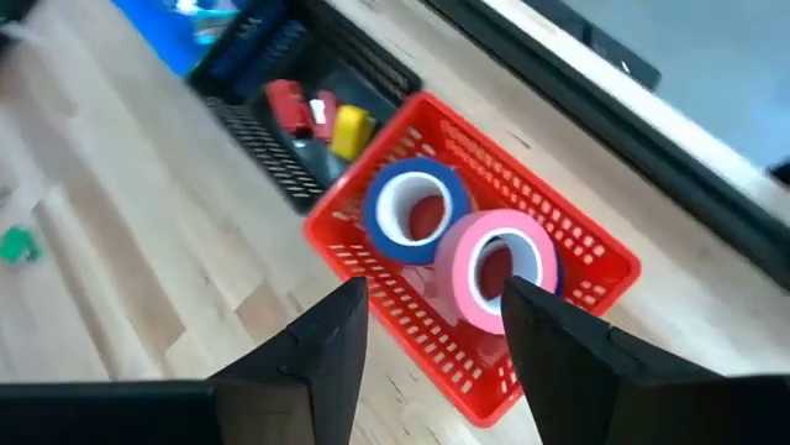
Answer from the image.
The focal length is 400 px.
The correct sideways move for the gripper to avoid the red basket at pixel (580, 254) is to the left.
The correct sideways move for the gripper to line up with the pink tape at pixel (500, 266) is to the right.
